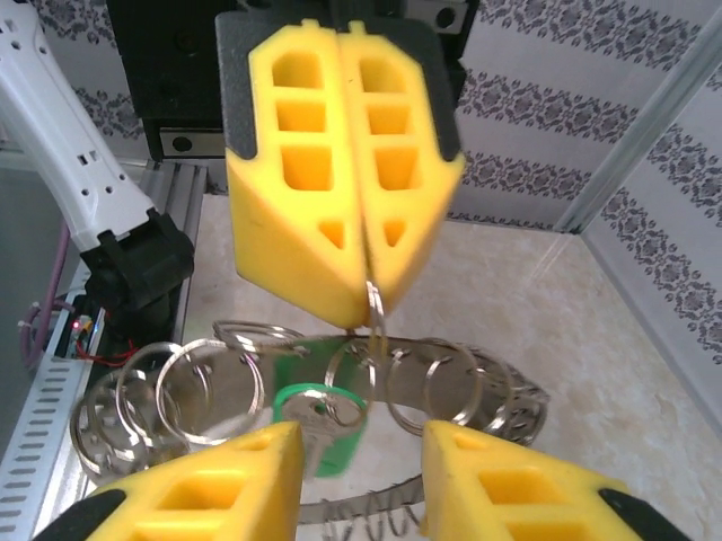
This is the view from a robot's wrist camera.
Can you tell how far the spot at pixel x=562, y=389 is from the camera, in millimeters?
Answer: That's 592 millimeters.
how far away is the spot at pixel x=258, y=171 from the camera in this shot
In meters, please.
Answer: The spot at pixel x=258, y=171 sits about 0.085 meters away.
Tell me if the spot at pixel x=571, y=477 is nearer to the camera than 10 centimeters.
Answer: yes
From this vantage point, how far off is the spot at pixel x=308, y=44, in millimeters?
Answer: It's roughly 98 millimeters from the lens.
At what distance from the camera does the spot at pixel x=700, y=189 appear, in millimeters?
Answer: Its depth is about 698 millimeters.
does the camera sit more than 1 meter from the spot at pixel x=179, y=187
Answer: no
